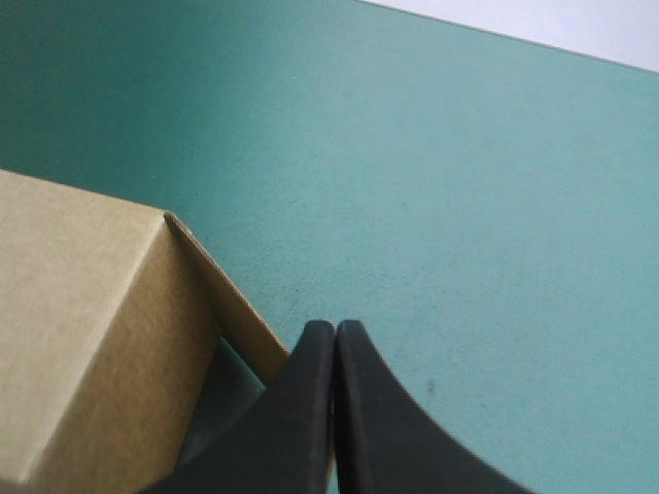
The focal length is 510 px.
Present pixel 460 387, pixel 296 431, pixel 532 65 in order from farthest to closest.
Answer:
pixel 532 65 > pixel 460 387 > pixel 296 431

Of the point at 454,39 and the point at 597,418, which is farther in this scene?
the point at 454,39

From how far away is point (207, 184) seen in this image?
1.393 ft

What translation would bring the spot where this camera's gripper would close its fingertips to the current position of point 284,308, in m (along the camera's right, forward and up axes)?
(-0.035, 0.265, -0.033)

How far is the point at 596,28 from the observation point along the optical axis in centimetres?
53.2

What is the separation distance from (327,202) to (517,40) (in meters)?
0.278

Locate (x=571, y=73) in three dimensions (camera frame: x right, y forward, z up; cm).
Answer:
(24.6, 51.8, 15.1)

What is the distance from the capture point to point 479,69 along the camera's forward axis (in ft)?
1.668

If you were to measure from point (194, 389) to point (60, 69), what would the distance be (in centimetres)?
31.2

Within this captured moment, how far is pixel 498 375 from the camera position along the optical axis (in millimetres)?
384

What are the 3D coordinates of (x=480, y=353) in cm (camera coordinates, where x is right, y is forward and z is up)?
(11.6, 38.9, -9.9)

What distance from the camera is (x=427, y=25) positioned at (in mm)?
526

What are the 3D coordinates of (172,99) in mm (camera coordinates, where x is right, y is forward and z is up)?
(-139, 457, 111)

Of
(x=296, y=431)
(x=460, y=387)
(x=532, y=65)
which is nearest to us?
(x=296, y=431)

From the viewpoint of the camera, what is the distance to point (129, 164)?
426 mm

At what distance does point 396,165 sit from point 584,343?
20.7cm

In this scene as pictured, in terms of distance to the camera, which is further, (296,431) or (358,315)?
(358,315)

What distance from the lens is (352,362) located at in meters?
0.096

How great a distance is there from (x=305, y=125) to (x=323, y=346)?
37.5 cm

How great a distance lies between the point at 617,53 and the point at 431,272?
1.078 ft

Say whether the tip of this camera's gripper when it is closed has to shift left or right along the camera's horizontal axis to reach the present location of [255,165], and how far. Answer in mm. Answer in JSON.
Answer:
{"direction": "left", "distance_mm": 64}

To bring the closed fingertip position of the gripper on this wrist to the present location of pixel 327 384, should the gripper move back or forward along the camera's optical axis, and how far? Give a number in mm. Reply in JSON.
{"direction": "back", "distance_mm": 30}

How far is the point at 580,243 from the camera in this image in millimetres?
438

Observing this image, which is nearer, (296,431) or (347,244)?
(296,431)

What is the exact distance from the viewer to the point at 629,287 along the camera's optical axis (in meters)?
0.426

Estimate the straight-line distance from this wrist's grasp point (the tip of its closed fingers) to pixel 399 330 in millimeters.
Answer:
276

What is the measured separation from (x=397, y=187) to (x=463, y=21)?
215 mm
